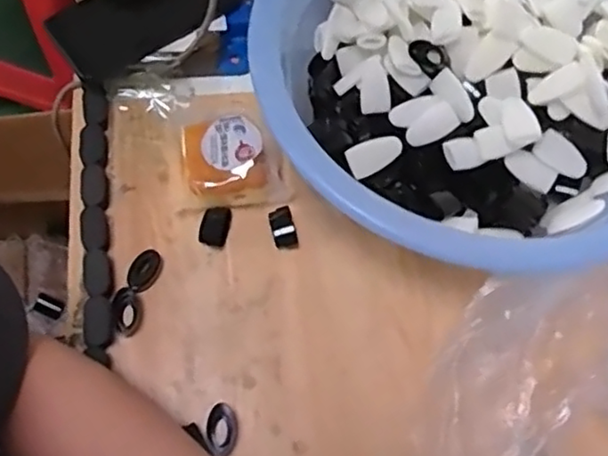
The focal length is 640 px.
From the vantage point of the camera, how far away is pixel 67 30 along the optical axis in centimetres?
53.7

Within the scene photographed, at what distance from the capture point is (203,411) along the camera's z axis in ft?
1.507

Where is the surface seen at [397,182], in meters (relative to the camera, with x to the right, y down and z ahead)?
(0.074, -0.036, 0.510)

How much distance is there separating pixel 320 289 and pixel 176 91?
8.77 inches

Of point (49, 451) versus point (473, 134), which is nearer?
point (49, 451)

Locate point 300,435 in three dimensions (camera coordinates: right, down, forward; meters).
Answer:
(-0.003, 0.148, 0.459)

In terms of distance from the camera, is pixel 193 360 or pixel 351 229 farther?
pixel 351 229

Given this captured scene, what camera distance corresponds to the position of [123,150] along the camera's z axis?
54.7 cm

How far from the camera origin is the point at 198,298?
498 mm

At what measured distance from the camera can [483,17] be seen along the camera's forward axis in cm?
52.3

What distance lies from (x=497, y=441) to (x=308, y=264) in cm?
18.6

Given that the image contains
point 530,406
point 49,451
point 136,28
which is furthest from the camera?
point 136,28

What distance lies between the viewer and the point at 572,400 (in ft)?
1.486

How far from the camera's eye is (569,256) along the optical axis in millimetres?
413

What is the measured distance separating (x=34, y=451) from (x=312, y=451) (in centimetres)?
18.5

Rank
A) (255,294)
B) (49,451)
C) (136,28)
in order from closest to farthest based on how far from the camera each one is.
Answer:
(49,451), (255,294), (136,28)

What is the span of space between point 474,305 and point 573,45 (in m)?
0.225

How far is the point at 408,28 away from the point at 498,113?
0.339 feet

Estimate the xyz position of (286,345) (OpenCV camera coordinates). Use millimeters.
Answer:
(-14, 89, 489)

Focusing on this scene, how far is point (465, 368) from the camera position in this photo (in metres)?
0.451

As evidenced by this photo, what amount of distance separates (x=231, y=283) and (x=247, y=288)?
13 mm

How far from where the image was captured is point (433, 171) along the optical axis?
51.1 cm

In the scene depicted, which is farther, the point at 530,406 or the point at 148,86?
the point at 148,86
